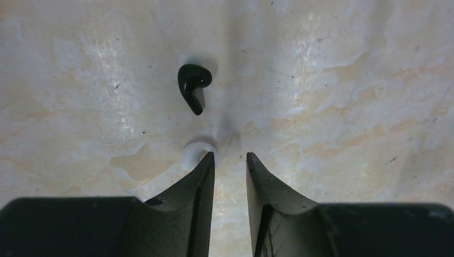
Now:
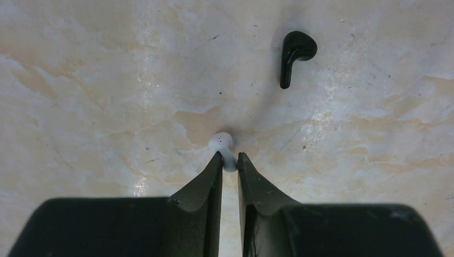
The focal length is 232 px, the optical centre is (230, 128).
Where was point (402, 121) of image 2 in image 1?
[320, 112]
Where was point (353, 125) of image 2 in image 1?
[277, 126]
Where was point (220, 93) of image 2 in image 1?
[144, 132]
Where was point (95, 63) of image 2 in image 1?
[14, 137]
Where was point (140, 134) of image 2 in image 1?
[86, 186]
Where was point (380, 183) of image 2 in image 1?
[322, 168]
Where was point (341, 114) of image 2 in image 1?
[262, 120]
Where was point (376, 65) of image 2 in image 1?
[276, 70]
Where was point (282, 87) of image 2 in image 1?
[196, 113]
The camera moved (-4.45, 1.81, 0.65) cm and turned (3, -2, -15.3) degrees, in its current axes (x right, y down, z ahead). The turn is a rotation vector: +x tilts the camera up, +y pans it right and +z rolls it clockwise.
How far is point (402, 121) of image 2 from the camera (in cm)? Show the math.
Same point in image 1: (320, 112)
Lens distortion: small
Without the rotation = (320, 112) rotated by (-3, 2, 15.3) degrees = (329, 150)
Parallax in x = 329 − 402 = -73 px
Pixels from centre = 329 − 230 = 99 px
Depth = (focal length × move right − pixels from centre × move ahead) ÷ parallax = (232 × (-4.45) − 99 × 0.65) ÷ (-73) = (-1032.4 − 64.35) ÷ (-73) = -1096.75 ÷ (-73) = 15.0 cm
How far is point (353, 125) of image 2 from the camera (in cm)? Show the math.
Same point in image 1: (277, 126)
Lens distortion: small
Without the rotation = (277, 126) rotated by (-3, 2, 15.3) degrees = (283, 152)
Parallax in x = 283 − 353 = -70 px
Pixels from centre = 283 − 230 = 53 px
Depth = (focal length × move right − pixels from centre × move ahead) ÷ parallax = (232 × (-4.45) − 53 × 0.65) ÷ (-70) = (-1032.4 − 34.45) ÷ (-70) = -1066.85 ÷ (-70) = 15.2 cm
